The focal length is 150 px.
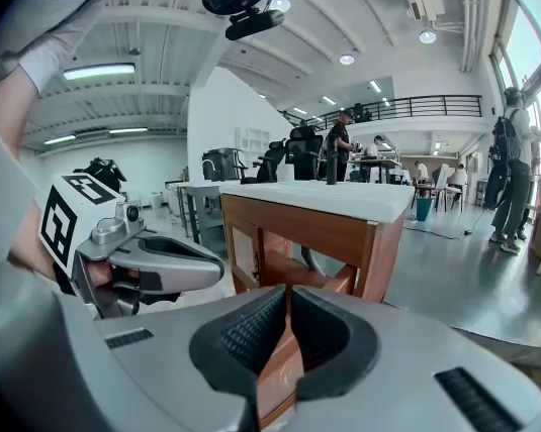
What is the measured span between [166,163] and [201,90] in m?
3.58

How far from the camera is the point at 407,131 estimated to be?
3855 millimetres

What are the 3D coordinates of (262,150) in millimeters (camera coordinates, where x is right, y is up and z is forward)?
(-275, 1991, 4442)

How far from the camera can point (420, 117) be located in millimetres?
3214

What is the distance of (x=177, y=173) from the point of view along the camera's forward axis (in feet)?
17.63

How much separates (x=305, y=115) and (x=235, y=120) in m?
7.41

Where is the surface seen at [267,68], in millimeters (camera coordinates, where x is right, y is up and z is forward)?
(-368, 7244, 5647)

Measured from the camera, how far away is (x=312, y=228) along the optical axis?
0.27m

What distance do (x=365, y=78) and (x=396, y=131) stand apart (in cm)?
290.5

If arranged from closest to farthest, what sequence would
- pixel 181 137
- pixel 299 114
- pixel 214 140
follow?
1. pixel 214 140
2. pixel 181 137
3. pixel 299 114

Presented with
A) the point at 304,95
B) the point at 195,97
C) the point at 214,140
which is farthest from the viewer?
the point at 304,95

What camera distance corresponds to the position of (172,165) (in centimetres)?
519.7

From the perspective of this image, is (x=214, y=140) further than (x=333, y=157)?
Yes

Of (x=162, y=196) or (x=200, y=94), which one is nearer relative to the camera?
(x=200, y=94)

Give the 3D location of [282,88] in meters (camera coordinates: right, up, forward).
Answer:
(0.522, 7.490, 7.261)

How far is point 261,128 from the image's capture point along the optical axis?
428.5cm

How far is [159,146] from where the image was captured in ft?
15.53

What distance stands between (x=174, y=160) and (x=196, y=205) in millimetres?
5327

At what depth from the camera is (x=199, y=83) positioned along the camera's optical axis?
7.402 ft

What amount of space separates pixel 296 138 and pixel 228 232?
168.9 cm

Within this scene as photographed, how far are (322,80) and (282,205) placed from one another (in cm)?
912.7

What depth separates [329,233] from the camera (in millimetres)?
241

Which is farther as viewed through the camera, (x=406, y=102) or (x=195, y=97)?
(x=406, y=102)
